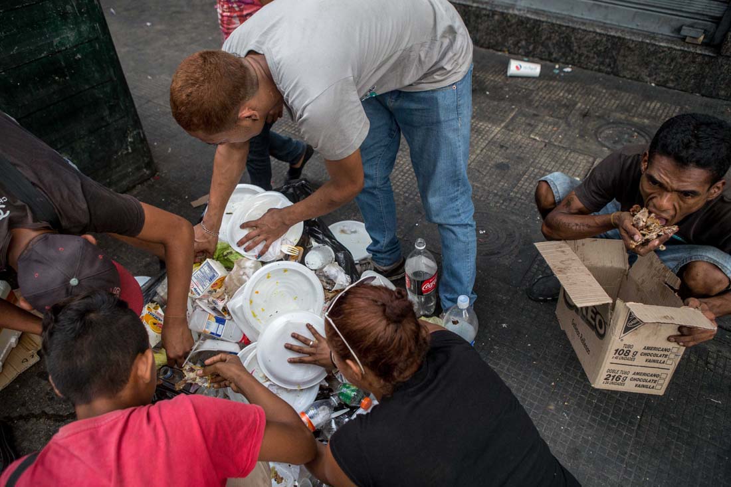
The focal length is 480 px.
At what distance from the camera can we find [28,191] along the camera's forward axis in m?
1.76

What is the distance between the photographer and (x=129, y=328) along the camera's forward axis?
1.49 meters

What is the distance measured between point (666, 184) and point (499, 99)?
9.59 feet

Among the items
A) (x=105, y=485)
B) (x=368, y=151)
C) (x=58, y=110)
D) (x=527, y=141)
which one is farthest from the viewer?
(x=527, y=141)

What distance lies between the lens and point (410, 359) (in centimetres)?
148

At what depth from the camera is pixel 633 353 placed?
2.23 meters

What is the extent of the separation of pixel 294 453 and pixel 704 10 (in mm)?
5243

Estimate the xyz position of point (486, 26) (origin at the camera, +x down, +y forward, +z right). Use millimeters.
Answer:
(-2441, 5430, 1367)

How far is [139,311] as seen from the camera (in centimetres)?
218

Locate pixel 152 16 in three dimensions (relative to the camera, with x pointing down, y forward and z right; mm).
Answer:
(-3252, 6914, -3056)

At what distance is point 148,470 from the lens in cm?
125

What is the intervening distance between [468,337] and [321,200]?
3.92ft

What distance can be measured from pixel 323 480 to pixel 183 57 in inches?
223

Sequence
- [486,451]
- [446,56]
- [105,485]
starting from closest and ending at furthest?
1. [105,485]
2. [486,451]
3. [446,56]

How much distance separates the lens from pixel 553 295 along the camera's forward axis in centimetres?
296

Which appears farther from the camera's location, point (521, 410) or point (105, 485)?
point (521, 410)

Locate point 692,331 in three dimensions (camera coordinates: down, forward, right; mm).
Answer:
(383, 2088, 1418)

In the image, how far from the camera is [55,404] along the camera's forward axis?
2654mm

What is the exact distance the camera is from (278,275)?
8.32ft

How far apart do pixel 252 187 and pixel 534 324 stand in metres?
1.90

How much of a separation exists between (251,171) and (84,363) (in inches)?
86.3
